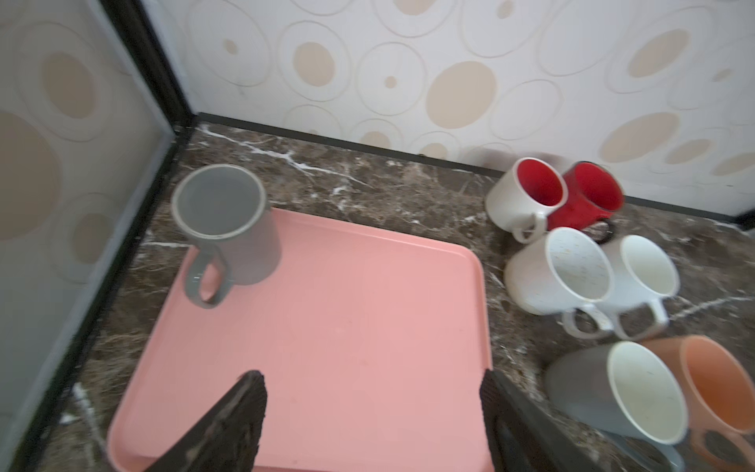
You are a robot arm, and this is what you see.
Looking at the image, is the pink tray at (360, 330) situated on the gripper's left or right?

left

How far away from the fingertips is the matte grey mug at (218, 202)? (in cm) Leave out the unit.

21.7

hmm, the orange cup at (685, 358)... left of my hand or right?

right

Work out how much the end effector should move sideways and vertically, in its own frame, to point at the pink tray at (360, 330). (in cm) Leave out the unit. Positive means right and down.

[-1.4, 15.2]

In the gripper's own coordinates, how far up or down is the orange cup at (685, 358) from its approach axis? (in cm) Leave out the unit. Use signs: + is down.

15.6

